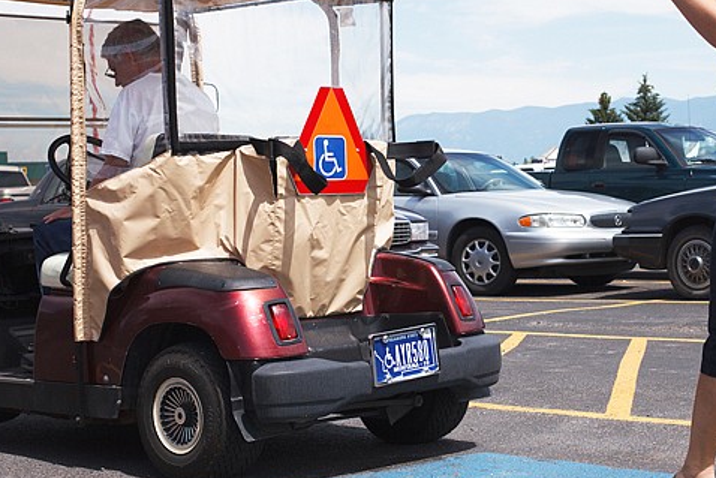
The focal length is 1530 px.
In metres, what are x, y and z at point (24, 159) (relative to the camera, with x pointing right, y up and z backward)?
(-1.80, 0.43, -8.37)

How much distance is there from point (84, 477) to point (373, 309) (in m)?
1.47

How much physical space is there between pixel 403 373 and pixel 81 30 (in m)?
2.02

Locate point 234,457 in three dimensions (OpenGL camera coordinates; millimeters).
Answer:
(-494, -875, -6168)

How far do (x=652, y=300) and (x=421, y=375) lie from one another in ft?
27.8

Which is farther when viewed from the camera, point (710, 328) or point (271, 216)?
point (271, 216)

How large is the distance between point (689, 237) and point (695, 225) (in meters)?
0.15

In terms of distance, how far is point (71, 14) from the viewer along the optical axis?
661 cm

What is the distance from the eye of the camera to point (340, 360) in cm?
653

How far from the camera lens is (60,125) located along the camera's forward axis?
847 centimetres

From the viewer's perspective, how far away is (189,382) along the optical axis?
6.22m

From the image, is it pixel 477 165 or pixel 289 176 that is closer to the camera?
pixel 289 176

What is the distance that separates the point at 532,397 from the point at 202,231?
2764 millimetres

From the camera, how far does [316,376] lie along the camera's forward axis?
6.08 m

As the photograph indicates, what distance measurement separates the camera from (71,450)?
736 cm

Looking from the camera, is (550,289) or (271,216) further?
(550,289)

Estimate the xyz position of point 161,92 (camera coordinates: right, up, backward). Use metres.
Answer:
(-0.85, 0.64, -6.70)

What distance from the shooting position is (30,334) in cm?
772

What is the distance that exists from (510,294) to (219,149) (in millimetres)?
9974

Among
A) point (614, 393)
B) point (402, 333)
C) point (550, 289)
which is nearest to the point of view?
point (402, 333)

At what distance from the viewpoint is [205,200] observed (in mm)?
6467

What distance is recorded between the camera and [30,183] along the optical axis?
27.9ft

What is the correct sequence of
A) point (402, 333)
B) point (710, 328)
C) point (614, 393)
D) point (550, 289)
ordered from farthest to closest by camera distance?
point (550, 289) → point (614, 393) → point (402, 333) → point (710, 328)
